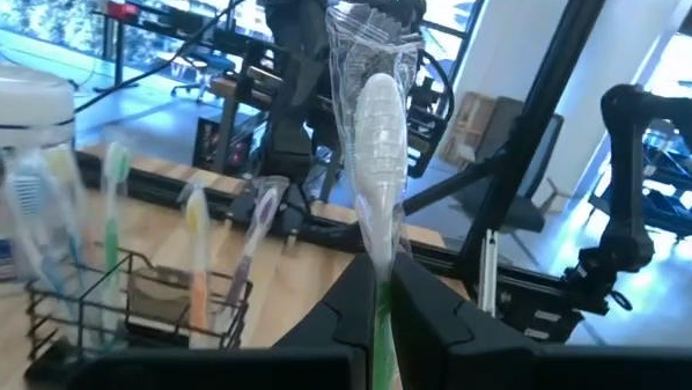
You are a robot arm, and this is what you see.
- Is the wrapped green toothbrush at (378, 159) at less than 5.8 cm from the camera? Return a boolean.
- false
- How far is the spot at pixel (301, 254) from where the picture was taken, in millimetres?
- 594 mm
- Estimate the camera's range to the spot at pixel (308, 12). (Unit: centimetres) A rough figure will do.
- 51 cm
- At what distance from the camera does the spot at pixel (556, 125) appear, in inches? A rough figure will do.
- 91 in
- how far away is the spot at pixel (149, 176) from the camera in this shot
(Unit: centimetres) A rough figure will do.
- 66 cm
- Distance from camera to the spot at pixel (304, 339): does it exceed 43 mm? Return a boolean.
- true
